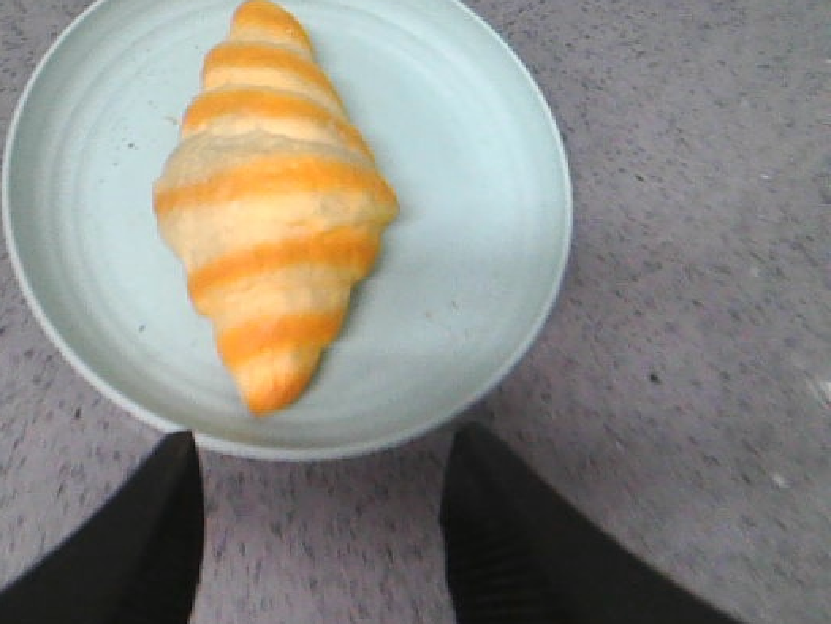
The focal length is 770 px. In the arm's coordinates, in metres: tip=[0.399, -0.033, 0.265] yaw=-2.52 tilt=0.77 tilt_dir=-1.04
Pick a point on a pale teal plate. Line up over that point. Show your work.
Pale teal plate: at (481, 197)
Spot straight below the gripper: (295, 555)
Gap right in the image ≈ 0.074 m
Gap up in the image ≈ 0.131 m
Image right, in the arm's axes = (cos(yaw), sin(yaw)) = (cos(-2.52), sin(-2.52)) = (-0.813, -0.582)
Image up, in the arm's axes = (-sin(yaw), cos(yaw)) = (0.582, -0.813)
Move = gap right · image right + gap up · image up = 0.074 · (-0.813, -0.582) + 0.131 · (0.582, -0.813) = (0.016, -0.150) m
New position = tip + move = (0.399, -0.033) + (0.016, -0.150) = (0.415, -0.183) m
Length of the move = √(0.016² + (-0.150)²) = 0.151 m
Already lined up (within 0.02 m)? 0.151 ≥ 0.02, so no
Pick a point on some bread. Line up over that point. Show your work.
Bread: at (269, 203)
Spot straight below the gripper: (295, 555)
Gap right in the image ≈ -0.010 m
Gap up in the image ≈ 0.103 m
Image right, in the arm's axes = (cos(yaw), sin(yaw)) = (cos(-2.52), sin(-2.52)) = (-0.813, -0.582)
Image up, in the arm's axes = (-sin(yaw), cos(yaw)) = (0.582, -0.813)
Move = gap right · image right + gap up · image up = -0.010 · (-0.813, -0.582) + 0.103 · (0.582, -0.813) = (0.068, -0.078) m
New position = tip + move = (0.399, -0.033) + (0.068, -0.078) = (0.467, -0.111) m
Length of the move = √(0.068² + (-0.078)²) = 0.103 m
Already lined up (within 0.02 m)? 0.103 ≥ 0.02, so no
